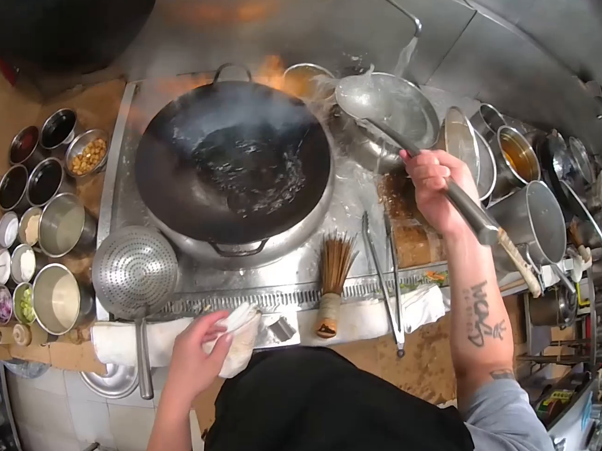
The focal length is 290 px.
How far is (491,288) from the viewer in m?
0.32

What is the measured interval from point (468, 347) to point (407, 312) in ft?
1.34

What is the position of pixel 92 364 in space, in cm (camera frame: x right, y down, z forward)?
(-57.0, 38.3, 56.2)

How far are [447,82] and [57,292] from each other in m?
1.59

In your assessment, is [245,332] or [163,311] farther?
[163,311]

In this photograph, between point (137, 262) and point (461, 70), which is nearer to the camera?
point (137, 262)

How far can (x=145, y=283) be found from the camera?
654 millimetres

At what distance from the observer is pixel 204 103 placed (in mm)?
645

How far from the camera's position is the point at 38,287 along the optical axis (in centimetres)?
50.1

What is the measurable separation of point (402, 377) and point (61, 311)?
5.227 feet

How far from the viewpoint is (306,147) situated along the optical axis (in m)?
0.69

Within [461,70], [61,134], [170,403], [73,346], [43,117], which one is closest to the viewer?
[170,403]

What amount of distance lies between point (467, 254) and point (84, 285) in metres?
0.83

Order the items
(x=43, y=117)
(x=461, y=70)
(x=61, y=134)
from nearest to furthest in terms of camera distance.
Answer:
(x=61, y=134) → (x=43, y=117) → (x=461, y=70)

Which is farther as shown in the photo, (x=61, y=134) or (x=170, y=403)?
(x=61, y=134)

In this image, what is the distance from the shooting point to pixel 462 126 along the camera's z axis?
0.69 meters

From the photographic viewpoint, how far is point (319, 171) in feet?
2.11

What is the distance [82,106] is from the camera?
2.394 feet

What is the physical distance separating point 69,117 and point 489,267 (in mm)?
1137

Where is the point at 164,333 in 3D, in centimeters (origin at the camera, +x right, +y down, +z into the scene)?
(-31.7, 25.2, 57.8)

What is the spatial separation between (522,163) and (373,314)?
0.79 meters

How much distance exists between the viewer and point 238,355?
0.56m

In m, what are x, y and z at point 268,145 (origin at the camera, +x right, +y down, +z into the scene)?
(-0.080, -0.199, 0.693)
